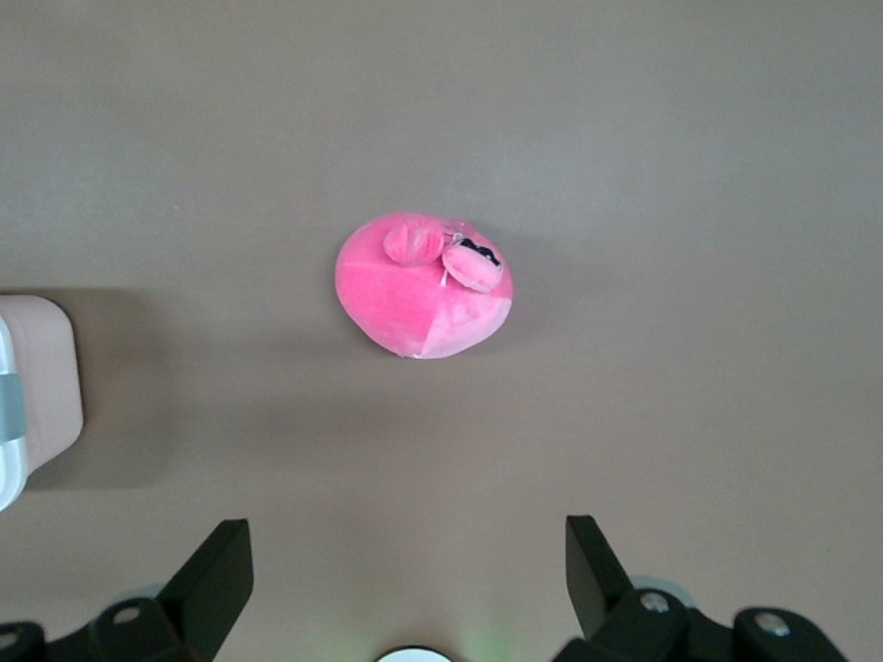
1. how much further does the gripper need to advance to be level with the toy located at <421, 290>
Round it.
34 cm
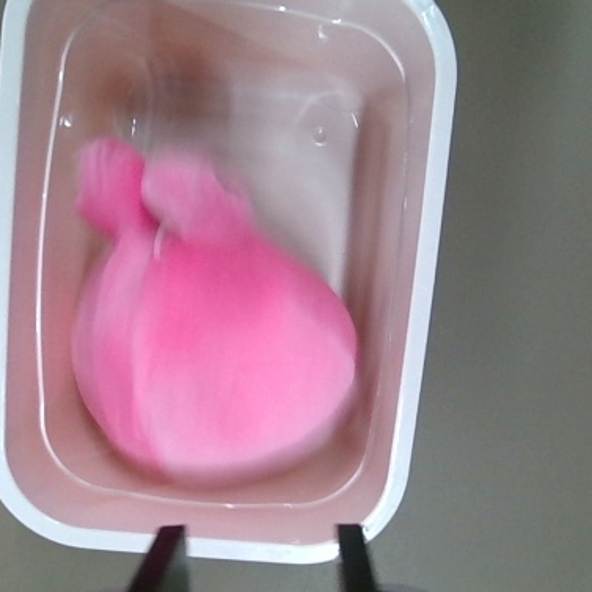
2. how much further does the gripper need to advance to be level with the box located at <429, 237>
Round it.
18 cm
